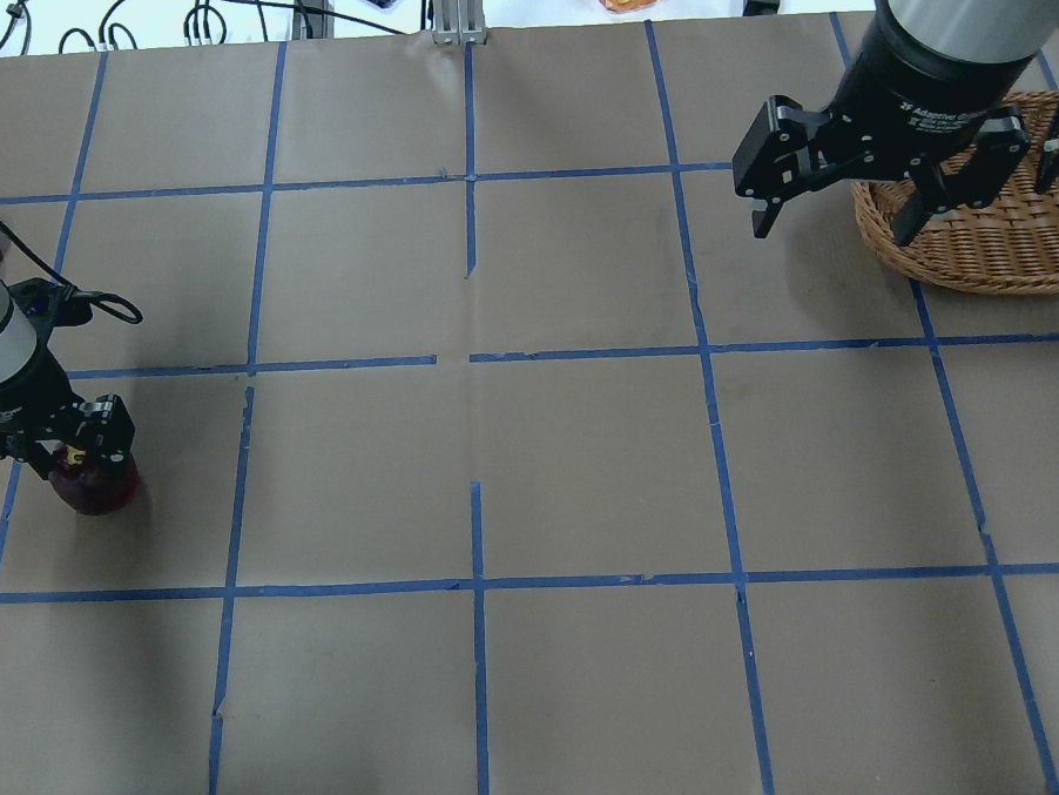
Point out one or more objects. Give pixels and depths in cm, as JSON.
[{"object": "aluminium frame post", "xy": [458, 15], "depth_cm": 102.7}]
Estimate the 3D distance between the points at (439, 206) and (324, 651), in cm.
51.0
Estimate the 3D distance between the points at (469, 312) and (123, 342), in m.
0.386
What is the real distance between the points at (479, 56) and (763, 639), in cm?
75.5
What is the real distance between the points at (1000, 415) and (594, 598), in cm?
45.7
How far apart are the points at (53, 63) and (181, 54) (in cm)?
17.7
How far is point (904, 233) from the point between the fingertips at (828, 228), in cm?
4.6
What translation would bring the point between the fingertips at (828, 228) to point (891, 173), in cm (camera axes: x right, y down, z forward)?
0.5, -2.0, -7.0
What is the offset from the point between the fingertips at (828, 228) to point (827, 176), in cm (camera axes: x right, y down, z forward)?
-3.2, -1.8, -6.9
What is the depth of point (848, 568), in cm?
77.3
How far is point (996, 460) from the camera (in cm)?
80.7
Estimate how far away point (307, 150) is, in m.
1.011
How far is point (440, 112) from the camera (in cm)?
103.0
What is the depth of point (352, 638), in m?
0.771
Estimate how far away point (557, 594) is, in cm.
77.7
